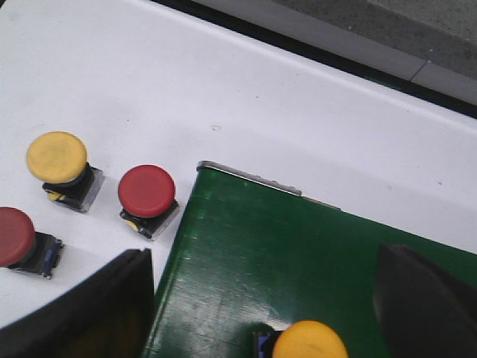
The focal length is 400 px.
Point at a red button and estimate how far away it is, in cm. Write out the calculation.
Location: (147, 189)
Endpoints: (118, 191), (175, 191)
Span in the image = 175 − 118 = 57 px
True span ≈ 3.8 cm
Distance from the camera = focal length × true span ÷ span in the image = 400 × 3.8 ÷ 57 = 26.7 cm
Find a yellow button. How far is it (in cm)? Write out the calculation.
Location: (58, 156)
Endpoints: (56, 132), (56, 183)
Span in the image = 183 − 132 = 51 px
True span ≈ 3.7 cm
Distance from the camera = focal length × true span ÷ span in the image = 400 × 3.7 ÷ 51 = 29.0 cm
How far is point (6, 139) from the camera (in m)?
0.351
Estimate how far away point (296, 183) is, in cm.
38.6
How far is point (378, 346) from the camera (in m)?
0.279
